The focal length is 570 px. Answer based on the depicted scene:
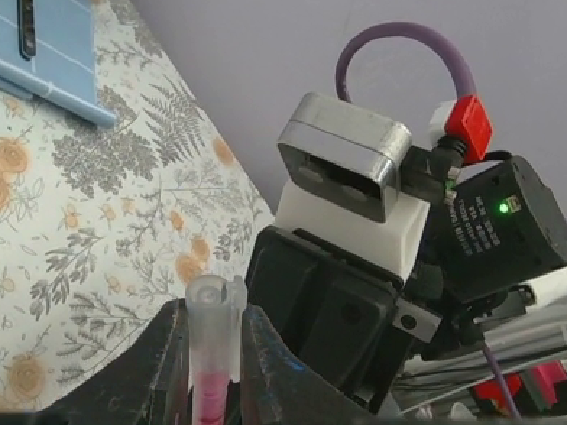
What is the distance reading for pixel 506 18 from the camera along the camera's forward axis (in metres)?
0.65

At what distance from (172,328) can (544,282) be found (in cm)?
31.1

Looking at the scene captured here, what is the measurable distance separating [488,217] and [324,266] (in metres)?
0.09

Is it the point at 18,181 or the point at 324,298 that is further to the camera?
the point at 18,181

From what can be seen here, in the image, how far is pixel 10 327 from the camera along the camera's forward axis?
35.1 cm

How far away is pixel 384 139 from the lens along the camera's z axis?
0.19 meters

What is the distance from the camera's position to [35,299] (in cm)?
37.7

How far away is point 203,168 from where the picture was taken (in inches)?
25.95

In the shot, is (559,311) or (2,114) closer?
(2,114)

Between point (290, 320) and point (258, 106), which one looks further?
point (258, 106)

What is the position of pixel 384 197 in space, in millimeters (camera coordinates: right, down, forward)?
(34, -5, 199)

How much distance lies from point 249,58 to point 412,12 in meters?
0.20

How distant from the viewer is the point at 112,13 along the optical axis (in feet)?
2.08

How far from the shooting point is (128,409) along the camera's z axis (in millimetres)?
75

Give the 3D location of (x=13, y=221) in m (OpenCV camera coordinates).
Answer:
(-0.195, 0.006, 0.391)

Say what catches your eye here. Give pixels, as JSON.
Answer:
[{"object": "clear pen cap", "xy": [214, 307]}]

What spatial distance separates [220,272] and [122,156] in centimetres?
15.8

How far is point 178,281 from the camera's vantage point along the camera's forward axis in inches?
20.69
